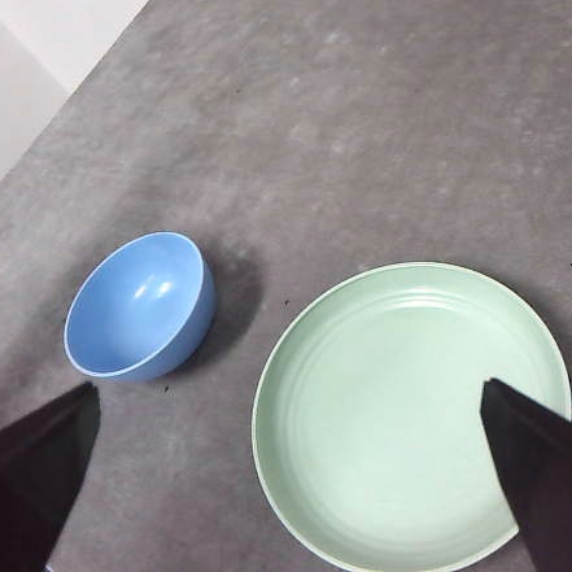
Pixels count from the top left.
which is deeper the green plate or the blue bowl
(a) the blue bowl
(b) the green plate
a
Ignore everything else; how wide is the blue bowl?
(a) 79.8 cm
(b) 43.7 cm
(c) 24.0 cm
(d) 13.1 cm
d
